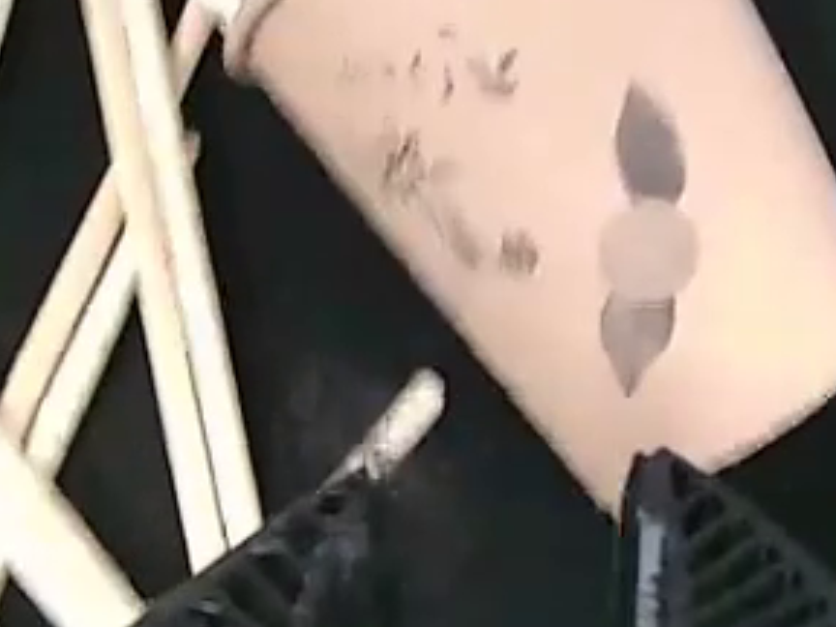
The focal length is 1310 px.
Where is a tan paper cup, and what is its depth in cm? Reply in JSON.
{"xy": [518, 47], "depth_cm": 16.5}
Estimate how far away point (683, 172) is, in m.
0.170
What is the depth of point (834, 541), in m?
0.225
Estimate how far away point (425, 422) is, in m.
0.221
